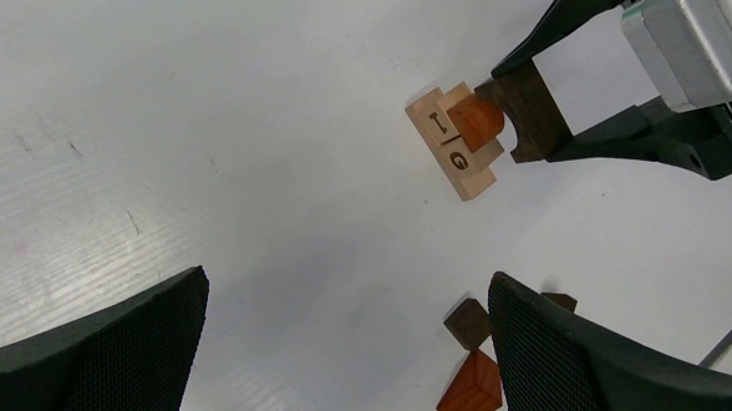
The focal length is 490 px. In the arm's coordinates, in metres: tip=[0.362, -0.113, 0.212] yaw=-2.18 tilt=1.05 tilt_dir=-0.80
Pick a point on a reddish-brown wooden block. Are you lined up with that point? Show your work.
Reddish-brown wooden block: at (472, 396)
Spot straight below the gripper: (265, 283)
Gap right in the image ≈ 0.153 m
Gap up in the image ≈ -0.081 m
Image right, in the arm's axes = (cos(yaw), sin(yaw)) = (cos(-2.18), sin(-2.18)) = (-0.572, -0.820)
Image up, in the arm's axes = (-sin(yaw), cos(yaw)) = (0.820, -0.572)
Move = gap right × image right + gap up × image up = 0.153 × (-0.572, -0.820) + (-0.081) × (0.820, -0.572) = (-0.154, -0.079) m
Goal = tip + move = (0.362, -0.113) + (-0.154, -0.079) = (0.208, -0.192) m
Distance to move = √((-0.154)² + (-0.079)²) = 0.173 m
Lined up (within 0.02 m)? 0.173 ≥ 0.02, so no
